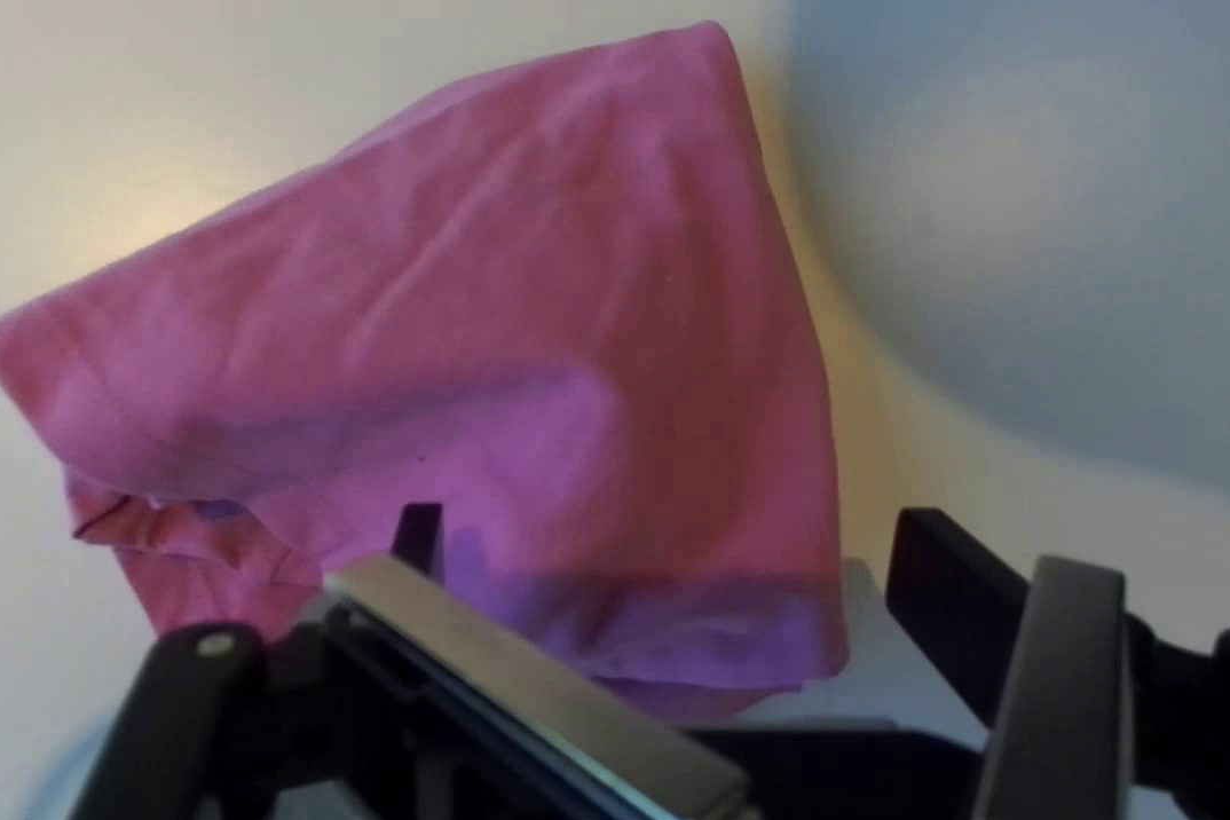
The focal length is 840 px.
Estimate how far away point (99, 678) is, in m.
0.223
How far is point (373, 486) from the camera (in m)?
0.192
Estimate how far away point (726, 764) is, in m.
0.076
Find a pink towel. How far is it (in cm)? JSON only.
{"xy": [480, 324], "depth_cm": 17.7}
